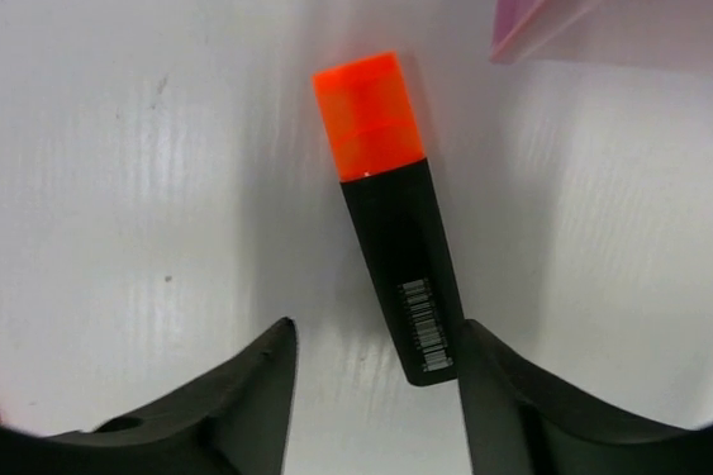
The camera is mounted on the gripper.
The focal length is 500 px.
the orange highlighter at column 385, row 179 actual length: 10.3 centimetres
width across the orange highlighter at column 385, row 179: 2.6 centimetres
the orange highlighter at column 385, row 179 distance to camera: 14.5 centimetres
